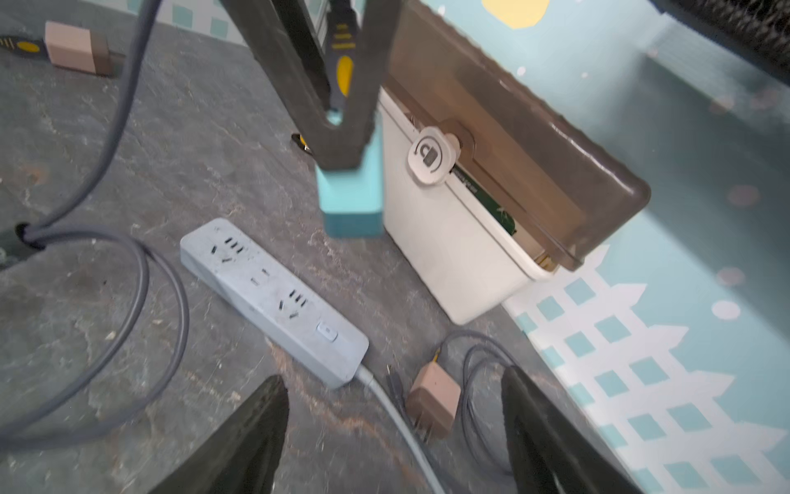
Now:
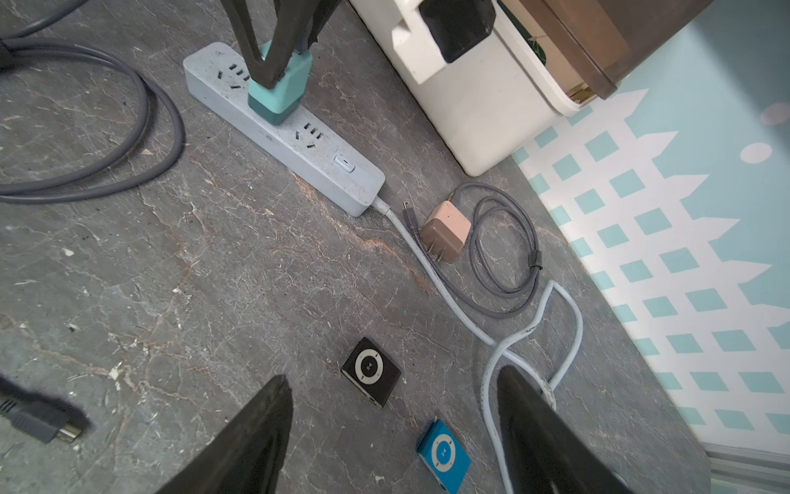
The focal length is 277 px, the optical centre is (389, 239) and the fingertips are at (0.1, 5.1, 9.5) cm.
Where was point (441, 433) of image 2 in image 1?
out of view
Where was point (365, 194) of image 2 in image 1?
[346, 367]
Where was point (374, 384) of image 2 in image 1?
out of view
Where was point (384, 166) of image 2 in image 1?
[368, 322]
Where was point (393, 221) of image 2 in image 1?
[375, 392]
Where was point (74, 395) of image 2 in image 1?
out of view
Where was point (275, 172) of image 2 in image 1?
[251, 343]
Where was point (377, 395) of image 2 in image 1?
out of view
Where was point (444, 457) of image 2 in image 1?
out of view
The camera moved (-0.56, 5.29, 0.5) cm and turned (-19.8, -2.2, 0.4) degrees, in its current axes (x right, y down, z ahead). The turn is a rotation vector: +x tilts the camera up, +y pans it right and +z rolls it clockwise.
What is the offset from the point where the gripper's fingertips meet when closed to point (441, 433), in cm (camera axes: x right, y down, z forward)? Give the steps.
Same point in image 1: out of view, so can't triangulate
Estimated depth ≈ 21.8 cm
Right of the camera ≈ 4.1 cm
Down from the camera ≈ 14.3 cm
Offset = (right, down, depth) - fingertips = (4.1, 14.3, 21.8) - (0.1, 5.1, 9.5) = (4.0, 9.2, 12.3) cm
Is that point where the fingertips would close? no
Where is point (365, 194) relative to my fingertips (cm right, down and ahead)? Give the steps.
Same point in image 1: (346, 367)
Lens distortion: small, but non-square pixels can throw off triangulation
Estimated depth ≈ 24.4 cm
Right of the camera ≈ -2.1 cm
Down from the camera ≈ -3.7 cm
Offset = (right, down, depth) - fingertips = (-2.1, -3.7, 24.4) - (0.1, 5.1, 9.5) = (-2.2, -8.8, 14.9) cm
Is that point where the fingertips would close? no
